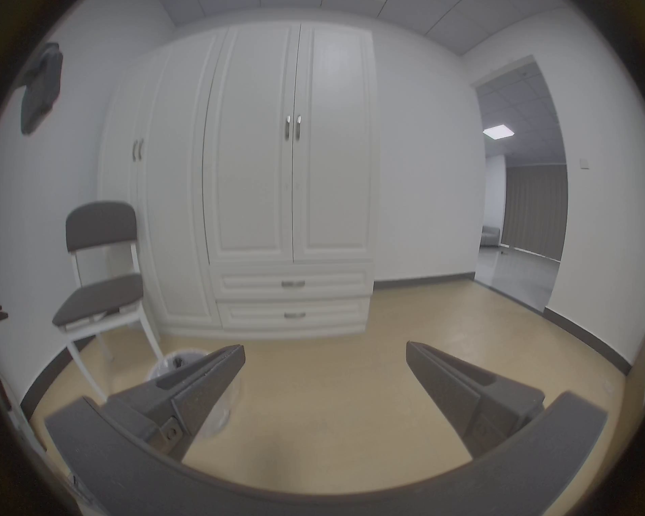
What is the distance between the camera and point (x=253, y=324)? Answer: 84.6 cm
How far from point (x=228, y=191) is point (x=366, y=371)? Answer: 99.4 cm
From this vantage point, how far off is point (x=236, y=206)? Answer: 69.0 cm
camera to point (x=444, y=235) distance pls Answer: 149.7 cm
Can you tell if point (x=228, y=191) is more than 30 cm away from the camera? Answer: yep
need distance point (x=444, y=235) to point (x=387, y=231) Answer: 65.7 cm
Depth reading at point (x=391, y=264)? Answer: 149.3 cm
